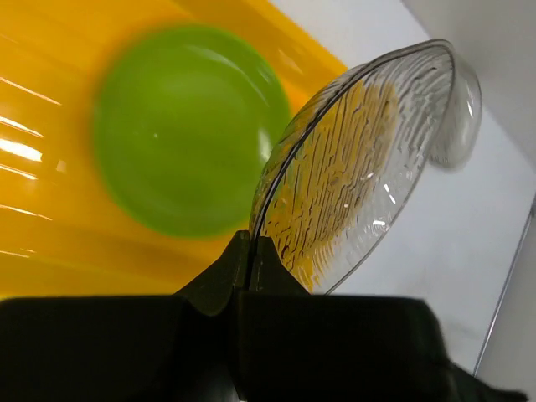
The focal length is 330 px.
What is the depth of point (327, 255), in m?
0.200
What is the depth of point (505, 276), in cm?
66.4
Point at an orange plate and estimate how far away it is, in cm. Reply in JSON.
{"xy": [69, 243], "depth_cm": 24.2}
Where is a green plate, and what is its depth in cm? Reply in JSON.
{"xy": [193, 115], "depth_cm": 26.9}
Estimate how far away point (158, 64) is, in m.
0.245
